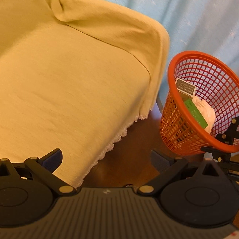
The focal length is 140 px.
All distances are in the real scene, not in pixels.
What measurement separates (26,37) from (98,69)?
15.30 inches

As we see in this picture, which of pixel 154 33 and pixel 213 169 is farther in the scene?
pixel 154 33

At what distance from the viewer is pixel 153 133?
0.78m

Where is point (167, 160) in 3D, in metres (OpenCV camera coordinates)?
(0.037, 0.032, 0.099)

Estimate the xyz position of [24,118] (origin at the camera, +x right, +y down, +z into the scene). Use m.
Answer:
(-0.253, -0.003, 0.306)

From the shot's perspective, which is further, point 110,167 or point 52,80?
point 110,167

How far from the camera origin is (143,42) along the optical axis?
1.426 ft

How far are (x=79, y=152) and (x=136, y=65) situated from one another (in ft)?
1.15

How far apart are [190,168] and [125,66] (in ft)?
1.38

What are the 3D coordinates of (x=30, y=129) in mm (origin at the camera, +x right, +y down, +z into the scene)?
(-228, 25, 300)

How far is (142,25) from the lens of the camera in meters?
0.38

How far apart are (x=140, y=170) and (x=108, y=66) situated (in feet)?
1.77

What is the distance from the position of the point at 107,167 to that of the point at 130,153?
0.469ft

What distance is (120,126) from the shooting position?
429 millimetres

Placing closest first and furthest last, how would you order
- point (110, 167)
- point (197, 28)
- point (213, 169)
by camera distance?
point (213, 169) < point (197, 28) < point (110, 167)

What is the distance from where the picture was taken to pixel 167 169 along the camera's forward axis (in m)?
0.08

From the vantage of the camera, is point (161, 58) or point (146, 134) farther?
point (146, 134)

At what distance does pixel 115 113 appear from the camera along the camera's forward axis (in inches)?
15.27

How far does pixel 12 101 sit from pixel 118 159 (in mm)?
555

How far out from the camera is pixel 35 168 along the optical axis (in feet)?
0.25

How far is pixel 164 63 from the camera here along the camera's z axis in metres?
0.46

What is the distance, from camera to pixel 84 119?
1.145 feet

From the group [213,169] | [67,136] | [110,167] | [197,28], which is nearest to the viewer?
[213,169]
